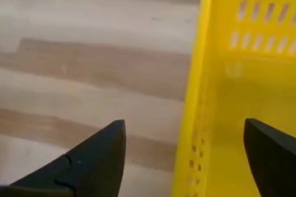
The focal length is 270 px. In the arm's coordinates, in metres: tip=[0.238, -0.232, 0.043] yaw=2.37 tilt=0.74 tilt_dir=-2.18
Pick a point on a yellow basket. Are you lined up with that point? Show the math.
Yellow basket: at (289, 92)
Spot straight below the gripper: (189, 132)
Error right in the picture ≈ 0.061 m
Error up in the picture ≈ 0.034 m
Picture right, in the arm's axes = (cos(yaw), sin(yaw)) = (cos(2.37), sin(2.37)) = (-0.717, 0.697)
Picture up, in the arm's axes = (-sin(yaw), cos(yaw)) = (-0.697, -0.717)
Move = error right * picture right + error up * picture up = 0.061 * (-0.717, 0.697) + 0.034 * (-0.697, -0.717) = (-0.067, 0.018) m
Goal = tip + move = (0.238, -0.232) + (-0.067, 0.018) = (0.171, -0.214) m
Distance to move = sqrt((-0.067)^2 + 0.018^2) = 0.069 m
Lined up (within 0.02 m)? 0.069 >= 0.02, so no
